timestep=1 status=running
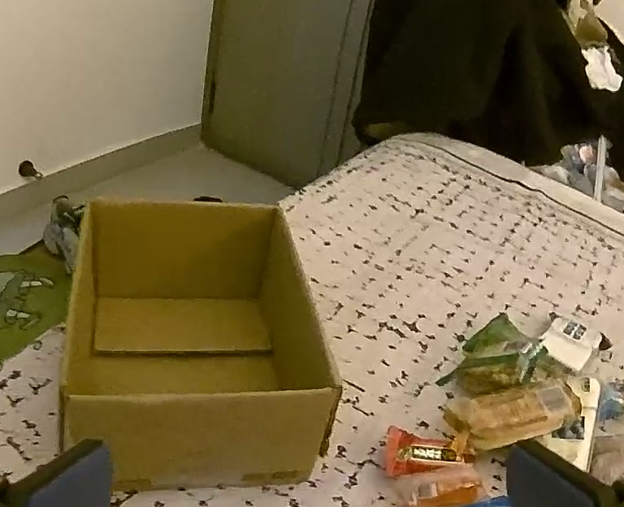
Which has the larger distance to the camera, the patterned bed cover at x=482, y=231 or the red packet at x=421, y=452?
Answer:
the patterned bed cover
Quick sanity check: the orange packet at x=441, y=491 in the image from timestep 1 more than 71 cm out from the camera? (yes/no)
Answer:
no
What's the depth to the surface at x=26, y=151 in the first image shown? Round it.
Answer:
roughly 136 cm
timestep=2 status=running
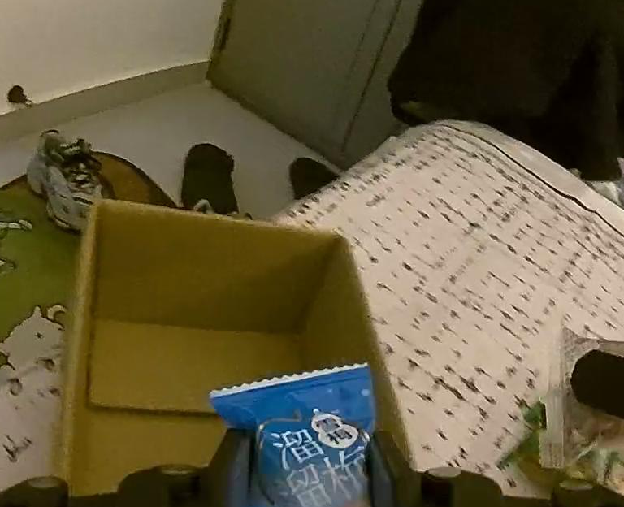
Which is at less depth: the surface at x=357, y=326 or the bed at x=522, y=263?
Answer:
the surface at x=357, y=326
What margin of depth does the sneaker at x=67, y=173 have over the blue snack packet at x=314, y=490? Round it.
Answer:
roughly 94 cm
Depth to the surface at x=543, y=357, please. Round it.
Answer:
roughly 48 cm
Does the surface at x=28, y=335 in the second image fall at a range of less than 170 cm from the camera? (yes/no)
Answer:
yes
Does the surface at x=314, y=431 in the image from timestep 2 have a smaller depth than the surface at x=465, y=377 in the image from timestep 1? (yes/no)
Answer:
yes
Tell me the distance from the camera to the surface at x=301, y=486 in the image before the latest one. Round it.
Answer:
roughly 38 cm
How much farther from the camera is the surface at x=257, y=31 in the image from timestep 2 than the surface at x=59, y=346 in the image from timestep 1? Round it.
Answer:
115 cm
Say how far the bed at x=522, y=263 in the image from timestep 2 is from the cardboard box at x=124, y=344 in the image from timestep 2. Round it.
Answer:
roughly 39 cm
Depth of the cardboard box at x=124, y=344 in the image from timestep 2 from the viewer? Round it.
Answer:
roughly 37 cm
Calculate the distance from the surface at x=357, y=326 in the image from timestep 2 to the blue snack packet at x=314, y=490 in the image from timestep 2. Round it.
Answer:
roughly 20 cm
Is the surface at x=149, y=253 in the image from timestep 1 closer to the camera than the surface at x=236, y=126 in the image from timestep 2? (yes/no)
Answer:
yes
